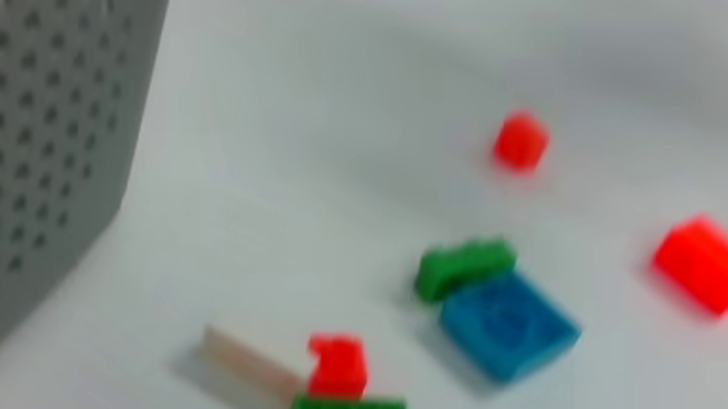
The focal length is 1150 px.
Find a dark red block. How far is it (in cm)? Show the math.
Location: (341, 375)
Endpoints: (318, 367), (365, 367)
Size in the image = 365 − 318 = 47 px
True size ≈ 1.4 cm
Distance from the camera = focal length × true size ÷ size in the image = 1150 × 1.4 ÷ 47 = 34.3 cm
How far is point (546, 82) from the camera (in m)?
0.480
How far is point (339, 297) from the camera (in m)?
0.362
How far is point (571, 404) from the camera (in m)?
0.351
